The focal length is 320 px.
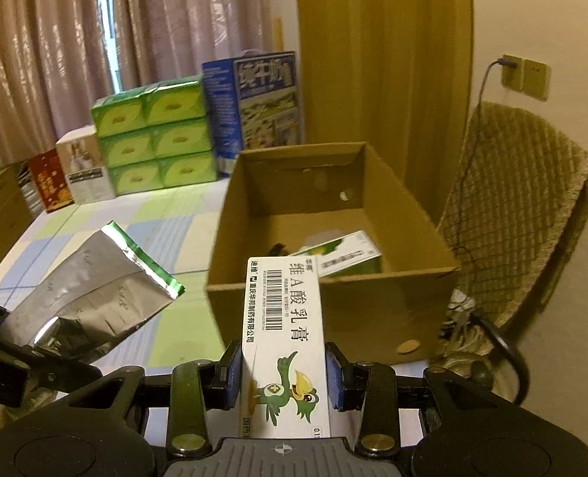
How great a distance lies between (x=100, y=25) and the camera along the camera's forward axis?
1088mm

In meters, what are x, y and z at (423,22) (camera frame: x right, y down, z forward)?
(0.338, -0.572, 0.654)

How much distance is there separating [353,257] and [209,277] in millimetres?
163

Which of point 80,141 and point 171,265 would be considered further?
point 80,141

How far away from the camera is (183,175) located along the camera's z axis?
69.2cm

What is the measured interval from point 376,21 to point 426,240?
652 millimetres

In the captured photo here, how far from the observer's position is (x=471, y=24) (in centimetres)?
65.2

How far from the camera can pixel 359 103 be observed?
77.1cm

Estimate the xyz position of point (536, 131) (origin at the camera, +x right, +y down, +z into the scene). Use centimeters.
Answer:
(50.3, -23.9, 50.7)

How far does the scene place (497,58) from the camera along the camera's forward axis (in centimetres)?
61.3

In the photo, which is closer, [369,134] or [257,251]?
[257,251]

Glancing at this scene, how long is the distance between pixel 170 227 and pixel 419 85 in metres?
0.712

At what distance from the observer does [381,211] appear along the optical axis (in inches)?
18.06

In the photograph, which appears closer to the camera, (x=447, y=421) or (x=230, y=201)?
(x=447, y=421)

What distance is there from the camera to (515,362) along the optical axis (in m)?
0.314

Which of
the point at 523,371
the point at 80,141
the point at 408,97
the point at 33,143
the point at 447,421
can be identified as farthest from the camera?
the point at 33,143

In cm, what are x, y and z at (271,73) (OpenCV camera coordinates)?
(-4.7, -36.7, 64.9)

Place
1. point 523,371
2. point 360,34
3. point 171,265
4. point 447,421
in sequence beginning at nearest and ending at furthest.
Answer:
1. point 447,421
2. point 523,371
3. point 171,265
4. point 360,34

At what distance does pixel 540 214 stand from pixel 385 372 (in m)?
0.645

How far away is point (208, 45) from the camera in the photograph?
4.208 feet

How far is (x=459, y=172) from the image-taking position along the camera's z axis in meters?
0.799

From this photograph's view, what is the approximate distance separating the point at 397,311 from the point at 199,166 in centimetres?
56.4

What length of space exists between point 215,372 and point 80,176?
30.23 inches
